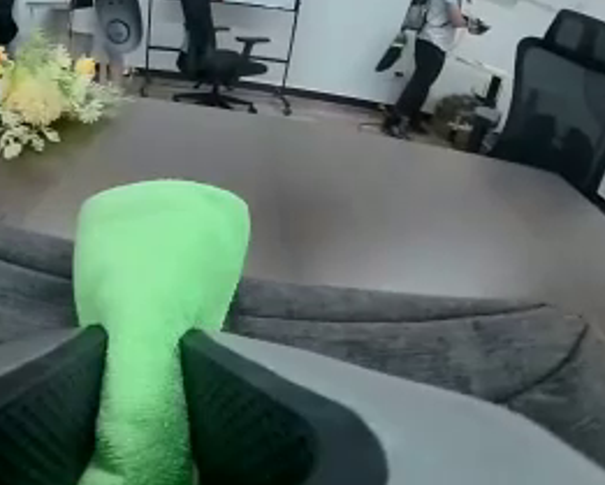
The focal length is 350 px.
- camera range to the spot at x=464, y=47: 3161 mm.
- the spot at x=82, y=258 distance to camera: 106 mm.
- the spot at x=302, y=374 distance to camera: 84 mm.
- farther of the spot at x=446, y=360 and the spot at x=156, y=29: The spot at x=156, y=29.
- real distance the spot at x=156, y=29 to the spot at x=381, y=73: 2094 mm.
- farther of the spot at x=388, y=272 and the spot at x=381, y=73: The spot at x=381, y=73.
